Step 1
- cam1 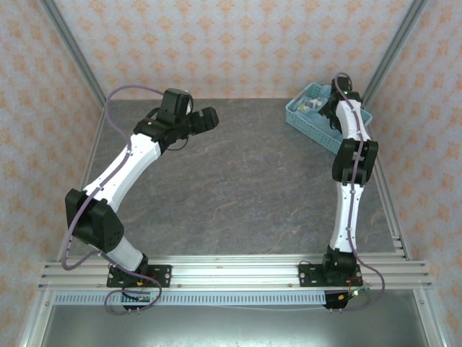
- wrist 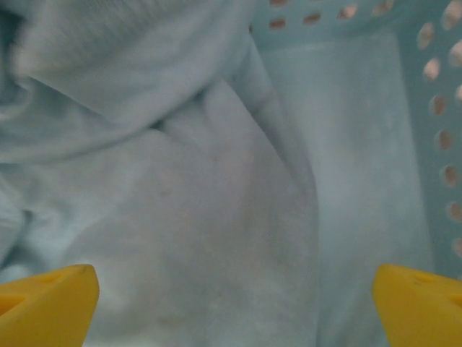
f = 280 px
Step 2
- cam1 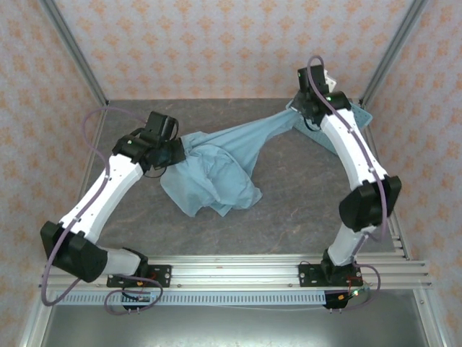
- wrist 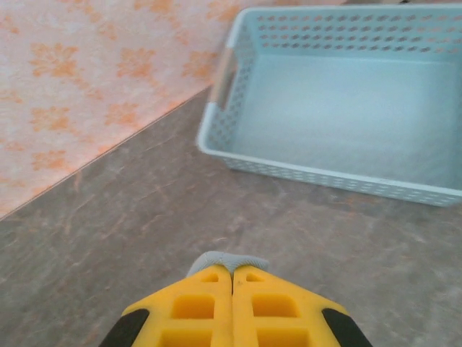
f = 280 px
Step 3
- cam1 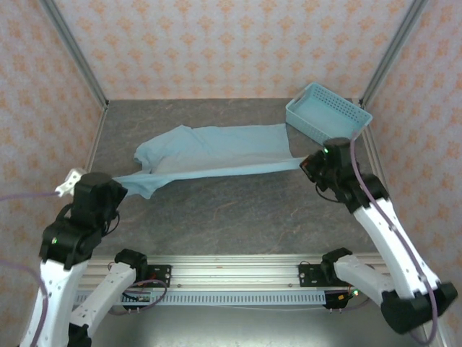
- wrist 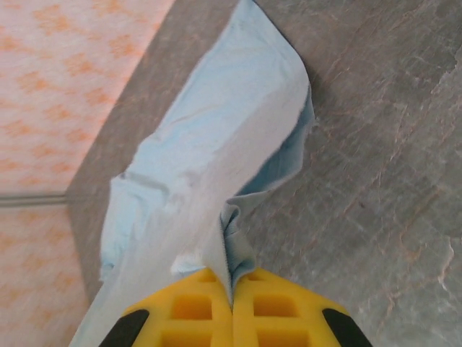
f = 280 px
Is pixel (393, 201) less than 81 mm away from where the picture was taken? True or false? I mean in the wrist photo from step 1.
false
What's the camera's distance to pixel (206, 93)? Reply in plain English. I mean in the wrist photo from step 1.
The depth is 124 mm.
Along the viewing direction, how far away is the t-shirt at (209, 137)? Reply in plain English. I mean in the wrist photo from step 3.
About 427 mm.
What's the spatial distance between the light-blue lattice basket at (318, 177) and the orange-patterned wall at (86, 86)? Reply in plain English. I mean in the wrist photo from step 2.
They're about 316 mm apart.
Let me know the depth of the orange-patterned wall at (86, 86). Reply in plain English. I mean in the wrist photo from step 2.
371 mm, roughly.
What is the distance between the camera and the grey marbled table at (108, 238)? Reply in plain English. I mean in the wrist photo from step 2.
Its depth is about 418 mm.
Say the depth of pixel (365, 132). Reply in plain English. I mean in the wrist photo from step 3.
Roughly 290 mm from the viewpoint.
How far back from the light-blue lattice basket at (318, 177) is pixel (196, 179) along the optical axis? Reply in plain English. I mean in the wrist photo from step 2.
About 97 mm.
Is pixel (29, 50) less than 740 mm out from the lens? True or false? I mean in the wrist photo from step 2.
true
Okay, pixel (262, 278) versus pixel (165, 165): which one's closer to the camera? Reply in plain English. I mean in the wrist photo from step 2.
Pixel (262, 278), it seems.
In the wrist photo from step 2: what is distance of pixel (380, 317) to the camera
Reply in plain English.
Maybe 299 mm.
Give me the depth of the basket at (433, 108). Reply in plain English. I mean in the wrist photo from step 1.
Roughly 119 mm.
